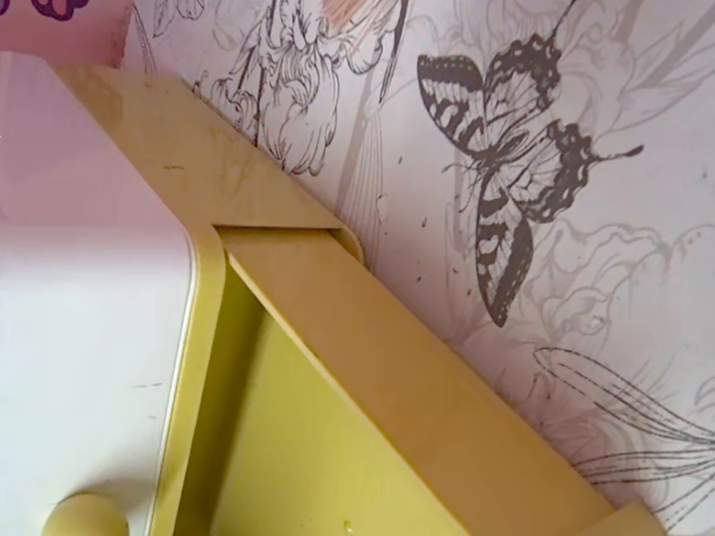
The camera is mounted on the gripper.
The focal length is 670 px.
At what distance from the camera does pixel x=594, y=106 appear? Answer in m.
about 0.191 metres
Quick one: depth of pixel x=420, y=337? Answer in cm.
about 21.5 centimetres
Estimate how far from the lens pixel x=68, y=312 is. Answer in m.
about 0.193 metres
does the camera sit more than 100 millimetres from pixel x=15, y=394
yep
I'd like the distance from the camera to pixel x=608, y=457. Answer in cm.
about 18.8 centimetres
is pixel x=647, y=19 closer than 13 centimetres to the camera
nope
